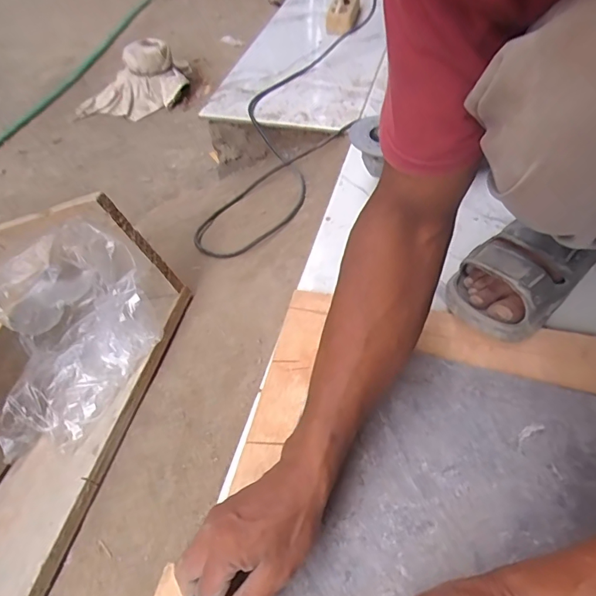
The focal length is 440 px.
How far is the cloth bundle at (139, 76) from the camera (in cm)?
129.9
